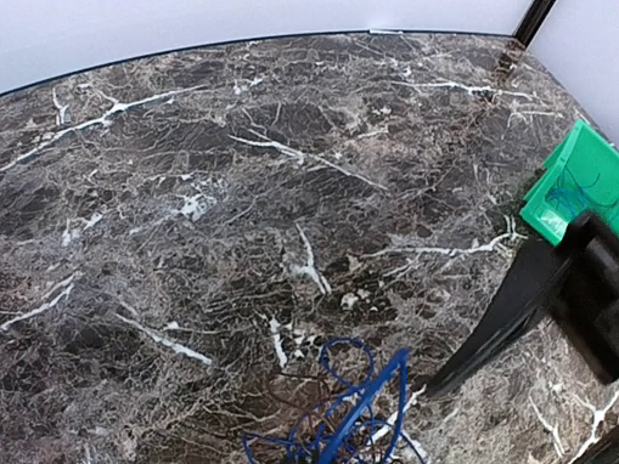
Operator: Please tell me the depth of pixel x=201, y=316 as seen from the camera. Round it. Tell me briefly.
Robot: I'd say 0.31m.
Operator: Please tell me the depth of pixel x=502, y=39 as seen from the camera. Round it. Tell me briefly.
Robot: I'd say 0.70m.
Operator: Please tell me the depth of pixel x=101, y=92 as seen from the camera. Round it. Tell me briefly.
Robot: I'd say 0.42m.
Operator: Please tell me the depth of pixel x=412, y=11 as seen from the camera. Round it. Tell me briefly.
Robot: I'd say 0.62m.
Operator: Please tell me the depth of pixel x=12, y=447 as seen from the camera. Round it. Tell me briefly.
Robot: I'd say 0.22m.
